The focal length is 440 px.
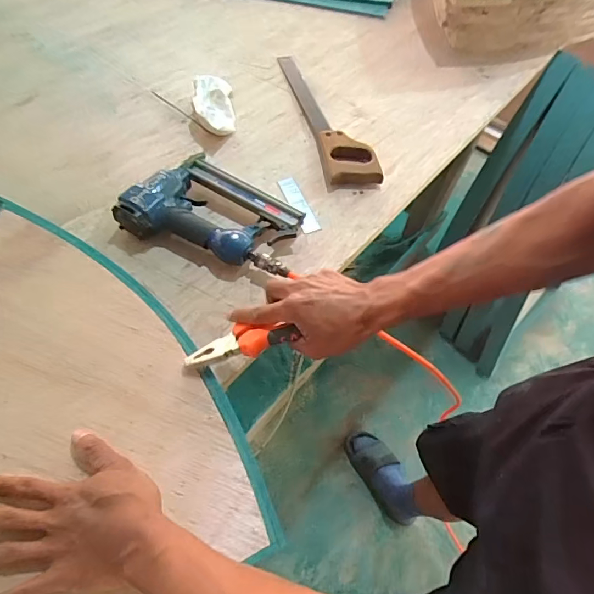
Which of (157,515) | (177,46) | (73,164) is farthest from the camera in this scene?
(177,46)

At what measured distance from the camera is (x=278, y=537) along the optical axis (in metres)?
0.409

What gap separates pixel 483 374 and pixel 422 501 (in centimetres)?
58.1

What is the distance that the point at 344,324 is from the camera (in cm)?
43.3

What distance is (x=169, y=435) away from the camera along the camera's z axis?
17.72 inches

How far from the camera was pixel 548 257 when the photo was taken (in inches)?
14.62

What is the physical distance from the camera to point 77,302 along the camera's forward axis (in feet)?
1.700

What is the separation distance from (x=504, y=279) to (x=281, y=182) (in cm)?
41.0

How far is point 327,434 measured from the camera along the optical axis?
129.5cm

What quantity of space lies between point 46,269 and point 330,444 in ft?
3.186

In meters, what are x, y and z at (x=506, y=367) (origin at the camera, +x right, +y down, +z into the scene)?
(0.699, 0.235, 1.456)

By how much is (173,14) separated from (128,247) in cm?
61.9

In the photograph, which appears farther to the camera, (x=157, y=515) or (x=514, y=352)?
(x=514, y=352)

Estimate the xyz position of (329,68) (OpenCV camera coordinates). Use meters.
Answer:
(0.065, -0.463, 0.886)

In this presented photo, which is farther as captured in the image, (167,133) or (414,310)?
(167,133)

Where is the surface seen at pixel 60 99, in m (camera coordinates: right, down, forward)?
(-0.424, -0.354, 0.784)

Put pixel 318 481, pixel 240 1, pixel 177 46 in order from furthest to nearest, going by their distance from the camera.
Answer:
1. pixel 318 481
2. pixel 240 1
3. pixel 177 46

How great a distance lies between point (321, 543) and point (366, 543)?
0.403 ft

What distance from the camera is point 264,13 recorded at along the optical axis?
0.993 m

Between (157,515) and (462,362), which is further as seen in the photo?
(462,362)

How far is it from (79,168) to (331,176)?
406mm

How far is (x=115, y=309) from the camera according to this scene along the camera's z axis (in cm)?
51.7

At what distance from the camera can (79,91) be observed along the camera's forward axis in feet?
2.643
